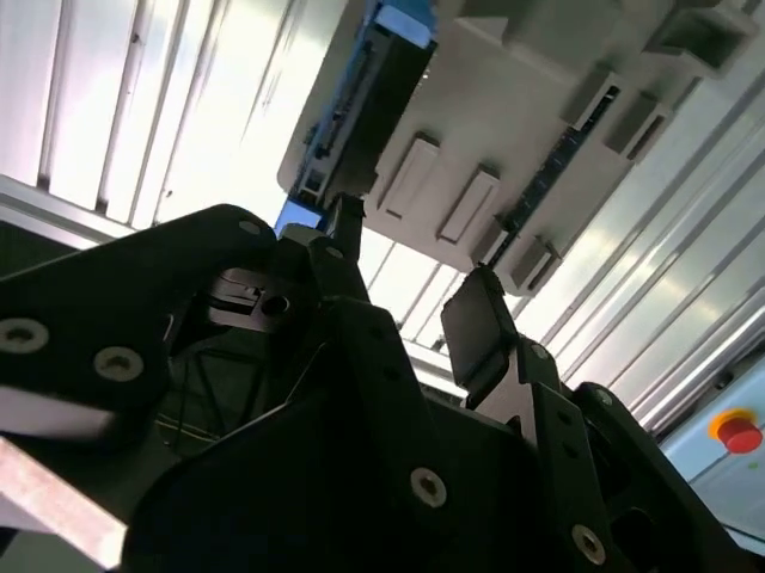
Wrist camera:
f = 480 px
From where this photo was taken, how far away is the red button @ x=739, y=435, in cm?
~38.6 cm
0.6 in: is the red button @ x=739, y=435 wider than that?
yes
